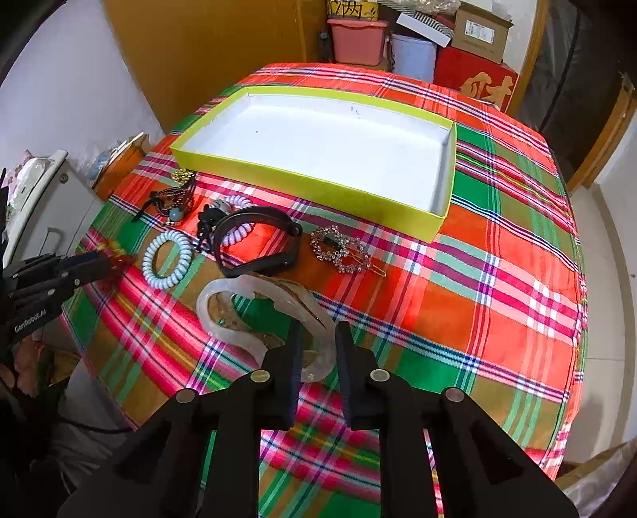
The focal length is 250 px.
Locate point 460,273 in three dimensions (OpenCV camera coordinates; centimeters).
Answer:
(10.8, 0.4, 16.2)

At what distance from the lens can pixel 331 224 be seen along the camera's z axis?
0.187m

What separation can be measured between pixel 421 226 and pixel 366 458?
0.161m

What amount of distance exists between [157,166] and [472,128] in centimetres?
42.5

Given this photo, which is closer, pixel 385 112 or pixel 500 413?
pixel 500 413

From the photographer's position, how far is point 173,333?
160mm

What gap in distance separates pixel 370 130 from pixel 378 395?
10.18 inches

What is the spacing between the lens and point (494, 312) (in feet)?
0.482

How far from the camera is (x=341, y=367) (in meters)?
0.089

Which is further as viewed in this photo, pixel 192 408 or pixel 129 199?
pixel 129 199

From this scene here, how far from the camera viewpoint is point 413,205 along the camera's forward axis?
0.627 feet

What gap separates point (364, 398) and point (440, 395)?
2.8 centimetres

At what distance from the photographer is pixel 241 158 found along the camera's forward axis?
0.760ft

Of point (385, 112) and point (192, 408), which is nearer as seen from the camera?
point (192, 408)

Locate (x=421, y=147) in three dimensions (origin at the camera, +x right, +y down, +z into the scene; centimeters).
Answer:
(11.1, -12.8, 22.3)

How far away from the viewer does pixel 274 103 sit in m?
0.275

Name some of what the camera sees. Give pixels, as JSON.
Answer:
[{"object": "brown cardboard carton", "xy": [482, 32]}, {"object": "pale floor", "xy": [613, 279]}, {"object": "pink plastic bin", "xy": [358, 37]}, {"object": "tall orange-brown wooden panel", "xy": [223, 51]}, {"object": "pale blue bucket", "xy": [412, 56]}, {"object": "gold character", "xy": [477, 81]}]

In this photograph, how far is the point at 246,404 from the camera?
0.211 feet
